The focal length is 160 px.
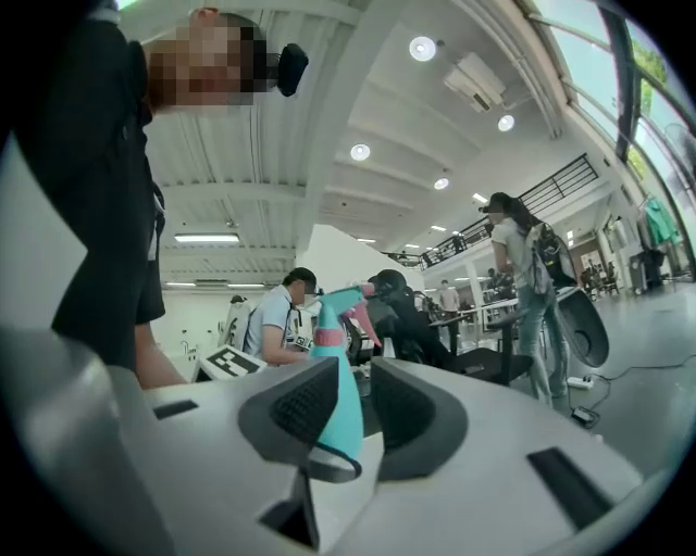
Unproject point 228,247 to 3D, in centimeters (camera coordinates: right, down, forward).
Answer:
(-283.7, -67.8, 316.2)

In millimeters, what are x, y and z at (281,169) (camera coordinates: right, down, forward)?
(-881, -1290, 1678)

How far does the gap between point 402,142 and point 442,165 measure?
1783mm

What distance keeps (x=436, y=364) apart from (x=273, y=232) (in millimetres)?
3278

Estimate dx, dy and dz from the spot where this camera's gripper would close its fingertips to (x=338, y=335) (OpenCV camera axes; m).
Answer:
(-0.009, 0.007, 0.058)

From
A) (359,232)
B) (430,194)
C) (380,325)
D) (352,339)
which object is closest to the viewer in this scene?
(380,325)

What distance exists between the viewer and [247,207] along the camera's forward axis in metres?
2.177

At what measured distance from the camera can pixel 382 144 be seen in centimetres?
420.5

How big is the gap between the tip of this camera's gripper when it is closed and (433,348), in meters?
0.762

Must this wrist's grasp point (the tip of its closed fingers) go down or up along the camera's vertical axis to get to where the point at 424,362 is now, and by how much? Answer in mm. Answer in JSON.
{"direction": "down", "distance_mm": 405}

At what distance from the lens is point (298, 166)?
1678mm

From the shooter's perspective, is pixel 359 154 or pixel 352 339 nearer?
pixel 352 339

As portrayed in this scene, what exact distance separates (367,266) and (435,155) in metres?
4.438

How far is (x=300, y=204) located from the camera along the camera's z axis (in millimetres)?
2300

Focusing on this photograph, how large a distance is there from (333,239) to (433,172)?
4525mm

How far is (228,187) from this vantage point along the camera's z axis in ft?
5.494

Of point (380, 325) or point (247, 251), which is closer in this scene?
point (380, 325)

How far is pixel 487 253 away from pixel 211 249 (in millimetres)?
7807

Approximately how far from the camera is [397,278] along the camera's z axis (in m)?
0.811

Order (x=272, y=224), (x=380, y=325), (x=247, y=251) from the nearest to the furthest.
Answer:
(x=380, y=325)
(x=272, y=224)
(x=247, y=251)

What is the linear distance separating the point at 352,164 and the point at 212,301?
7.116m

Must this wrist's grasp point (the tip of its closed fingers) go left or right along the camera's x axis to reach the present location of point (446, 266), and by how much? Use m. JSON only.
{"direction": "right", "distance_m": 3.555}

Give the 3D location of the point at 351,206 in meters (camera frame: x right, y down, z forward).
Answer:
(-0.112, -3.022, 6.749)

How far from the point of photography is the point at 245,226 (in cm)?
260.1

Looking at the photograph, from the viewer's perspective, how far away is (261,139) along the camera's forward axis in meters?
1.247

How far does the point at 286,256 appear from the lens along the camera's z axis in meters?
3.694

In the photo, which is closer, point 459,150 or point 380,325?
point 380,325
